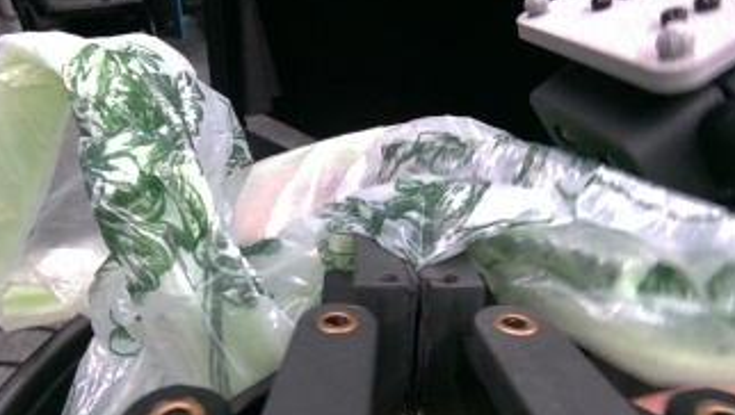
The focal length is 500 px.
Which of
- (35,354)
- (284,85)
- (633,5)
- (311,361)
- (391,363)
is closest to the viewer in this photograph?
(311,361)

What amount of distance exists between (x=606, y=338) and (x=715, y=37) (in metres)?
0.071

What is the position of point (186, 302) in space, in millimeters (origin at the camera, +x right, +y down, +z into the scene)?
(-39, 20, 105)

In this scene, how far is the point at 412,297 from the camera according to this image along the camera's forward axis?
0.085 metres

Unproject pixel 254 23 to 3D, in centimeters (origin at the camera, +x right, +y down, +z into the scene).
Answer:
(-36.2, -58.7, 159.1)

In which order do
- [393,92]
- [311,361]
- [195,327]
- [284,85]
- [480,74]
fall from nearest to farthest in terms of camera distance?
[311,361] < [195,327] < [480,74] < [393,92] < [284,85]

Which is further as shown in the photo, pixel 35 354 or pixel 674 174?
pixel 35 354

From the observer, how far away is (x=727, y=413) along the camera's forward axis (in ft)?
0.188

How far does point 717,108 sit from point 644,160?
0.020m

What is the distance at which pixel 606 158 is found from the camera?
13.2 cm

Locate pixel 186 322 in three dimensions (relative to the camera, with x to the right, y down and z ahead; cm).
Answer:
(-3.9, 2.5, 10.5)

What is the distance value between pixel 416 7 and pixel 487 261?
128.1 cm

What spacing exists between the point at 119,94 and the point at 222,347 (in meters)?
0.064

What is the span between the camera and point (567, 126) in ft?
0.482

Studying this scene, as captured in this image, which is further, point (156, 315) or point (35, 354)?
point (35, 354)

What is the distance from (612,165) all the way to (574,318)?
5.3 cm

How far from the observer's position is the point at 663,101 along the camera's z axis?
0.395 ft

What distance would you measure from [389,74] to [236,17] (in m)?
0.526

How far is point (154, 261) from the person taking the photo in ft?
0.349

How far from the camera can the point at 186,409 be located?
59 mm

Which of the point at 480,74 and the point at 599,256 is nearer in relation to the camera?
the point at 599,256

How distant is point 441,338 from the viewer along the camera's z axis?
86 millimetres

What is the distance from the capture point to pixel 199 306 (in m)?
0.106
